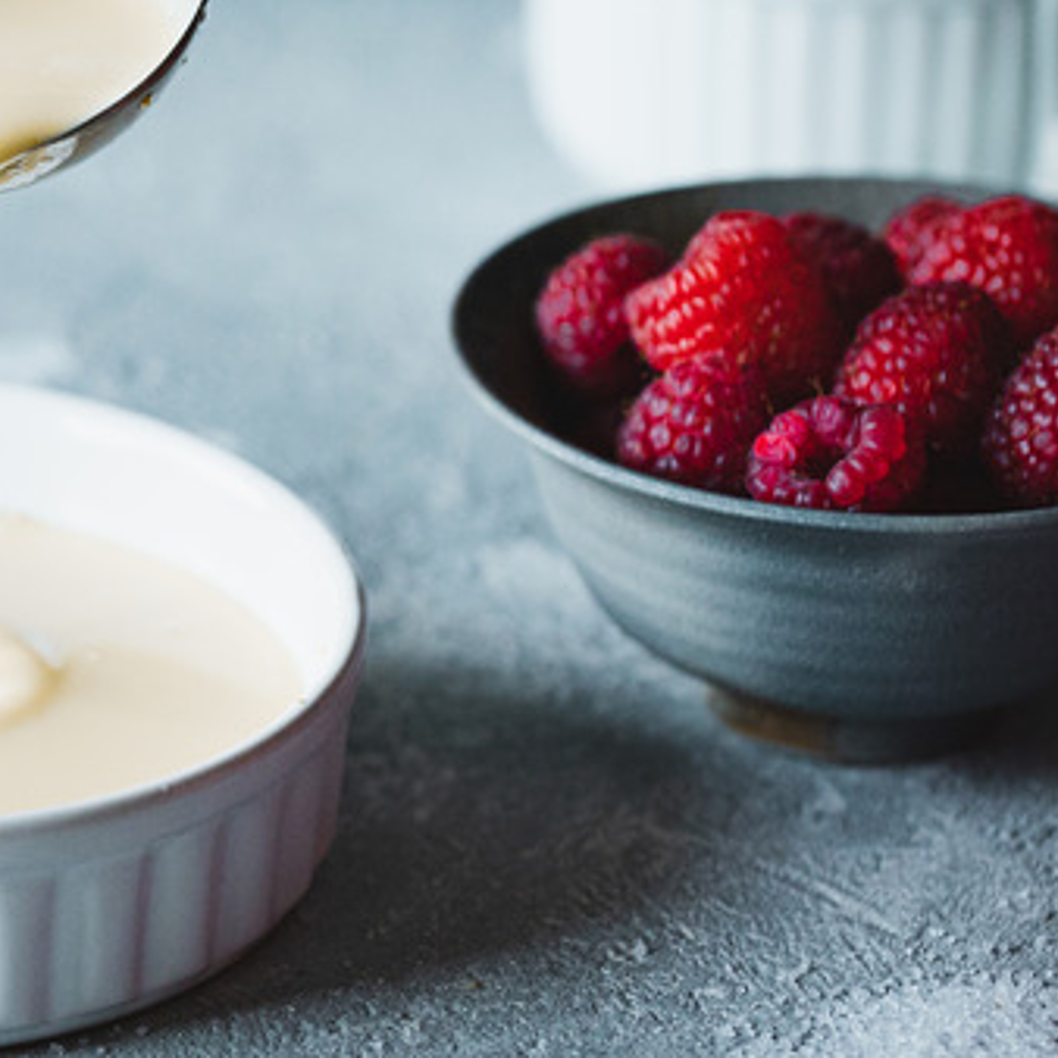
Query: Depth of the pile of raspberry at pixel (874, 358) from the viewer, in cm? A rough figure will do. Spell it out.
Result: Fifty-two centimetres
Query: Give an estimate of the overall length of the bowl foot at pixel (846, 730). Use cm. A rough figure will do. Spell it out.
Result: Three centimetres
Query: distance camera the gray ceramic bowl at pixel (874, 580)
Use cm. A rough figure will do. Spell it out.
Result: Fifty-one centimetres
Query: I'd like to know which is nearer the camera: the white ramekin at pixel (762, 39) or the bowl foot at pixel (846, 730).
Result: The bowl foot
